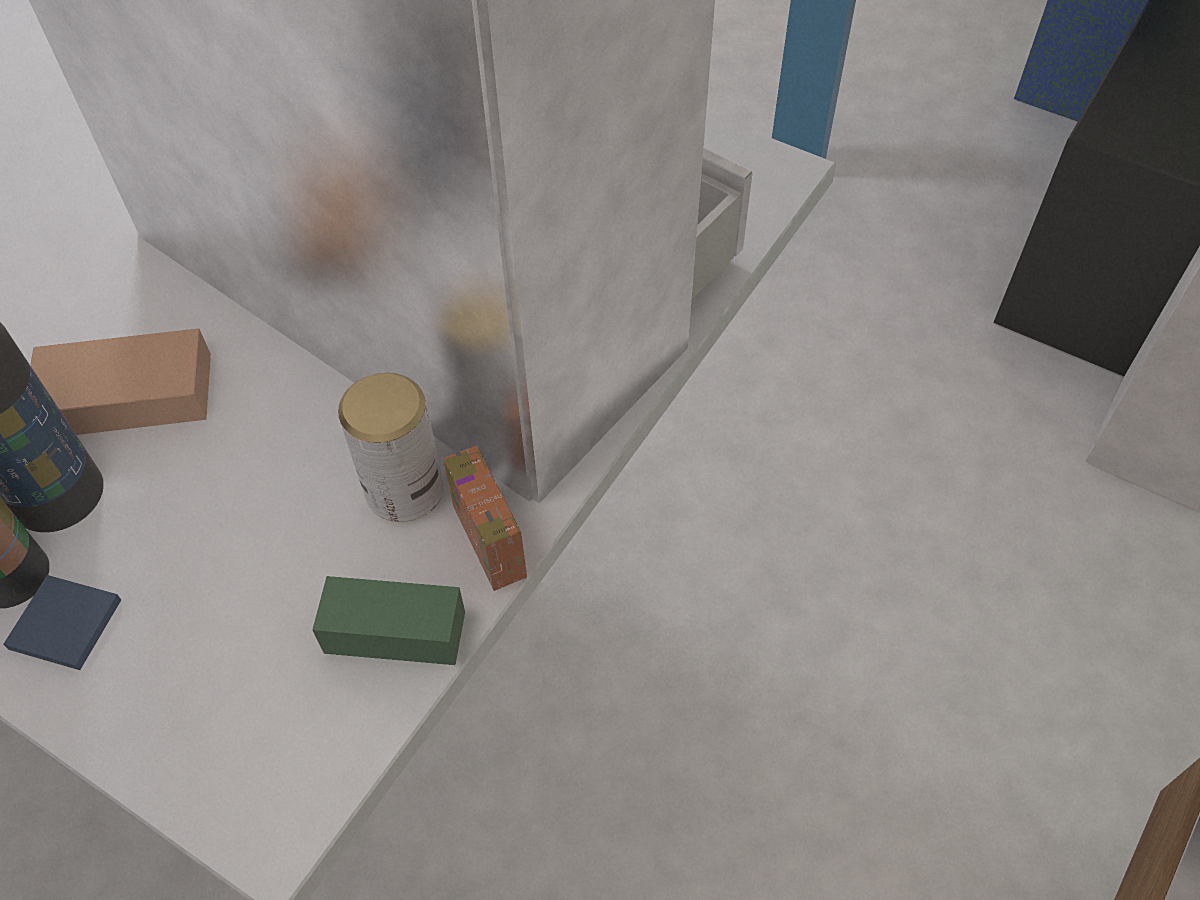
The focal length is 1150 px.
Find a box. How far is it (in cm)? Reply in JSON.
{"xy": [485, 517], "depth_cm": 87.1}
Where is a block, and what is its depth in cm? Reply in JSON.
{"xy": [390, 620], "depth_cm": 85.8}
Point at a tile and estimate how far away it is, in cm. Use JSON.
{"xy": [63, 622], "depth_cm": 89.5}
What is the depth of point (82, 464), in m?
0.938
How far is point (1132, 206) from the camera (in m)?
1.753
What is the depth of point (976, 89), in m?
2.448
